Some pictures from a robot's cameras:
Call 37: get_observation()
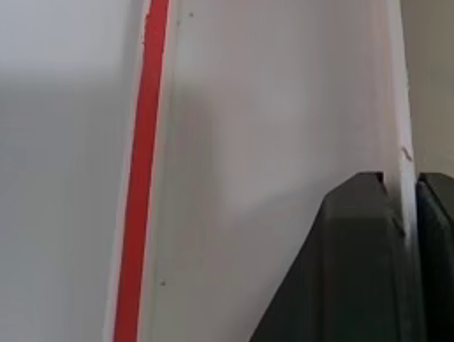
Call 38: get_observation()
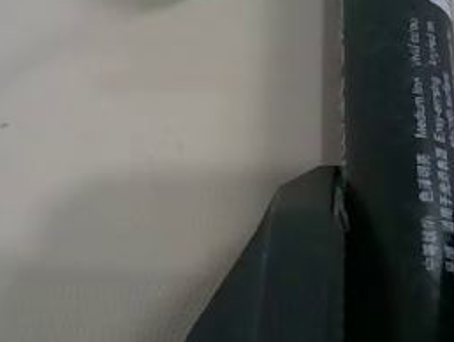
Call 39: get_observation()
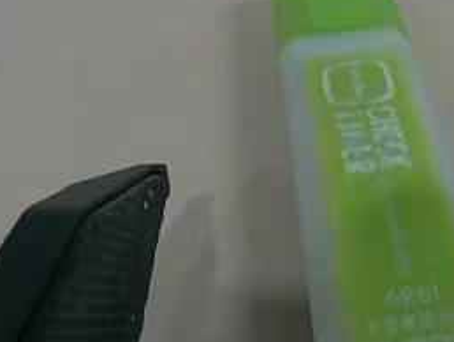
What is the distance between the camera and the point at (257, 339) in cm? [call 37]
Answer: 7
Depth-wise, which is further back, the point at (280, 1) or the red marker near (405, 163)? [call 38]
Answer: point at (280, 1)
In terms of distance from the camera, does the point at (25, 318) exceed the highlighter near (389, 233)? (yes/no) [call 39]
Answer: No.
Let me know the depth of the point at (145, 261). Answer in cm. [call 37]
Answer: 10
